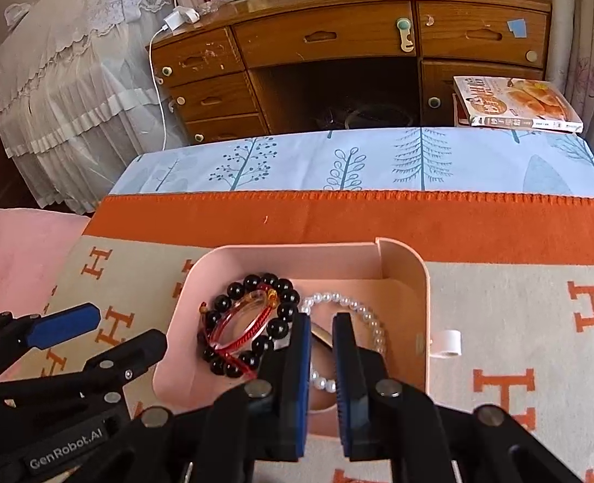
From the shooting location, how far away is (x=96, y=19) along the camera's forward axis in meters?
0.866

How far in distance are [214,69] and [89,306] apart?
93.4 centimetres

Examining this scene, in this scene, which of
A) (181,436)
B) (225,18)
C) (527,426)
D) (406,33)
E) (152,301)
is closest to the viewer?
(181,436)

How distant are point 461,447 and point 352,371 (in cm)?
3.6

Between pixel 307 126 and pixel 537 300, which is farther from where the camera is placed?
pixel 307 126

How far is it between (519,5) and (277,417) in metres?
0.869

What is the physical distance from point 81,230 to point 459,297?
794 millimetres

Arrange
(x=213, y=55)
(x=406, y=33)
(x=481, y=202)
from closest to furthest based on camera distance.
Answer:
(x=481, y=202) → (x=406, y=33) → (x=213, y=55)

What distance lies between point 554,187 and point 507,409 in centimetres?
22.2

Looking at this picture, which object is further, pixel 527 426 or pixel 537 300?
pixel 537 300

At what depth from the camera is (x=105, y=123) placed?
43.49 inches

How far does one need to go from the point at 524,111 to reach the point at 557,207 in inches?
14.14

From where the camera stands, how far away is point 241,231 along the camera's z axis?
0.331 meters

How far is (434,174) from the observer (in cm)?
31.0

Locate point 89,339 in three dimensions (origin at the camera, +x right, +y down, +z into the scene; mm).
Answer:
(-225, 105, 300)

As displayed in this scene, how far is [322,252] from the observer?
0.239m

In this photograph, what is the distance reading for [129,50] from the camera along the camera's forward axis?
953 millimetres

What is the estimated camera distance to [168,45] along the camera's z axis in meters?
0.874

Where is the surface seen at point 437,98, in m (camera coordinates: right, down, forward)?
(0.374, -0.385, 0.785)

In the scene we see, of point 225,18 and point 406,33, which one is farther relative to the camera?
point 225,18

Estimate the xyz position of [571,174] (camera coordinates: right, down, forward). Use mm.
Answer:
(288, -70, 259)

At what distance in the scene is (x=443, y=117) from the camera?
0.822m

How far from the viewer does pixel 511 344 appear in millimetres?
192
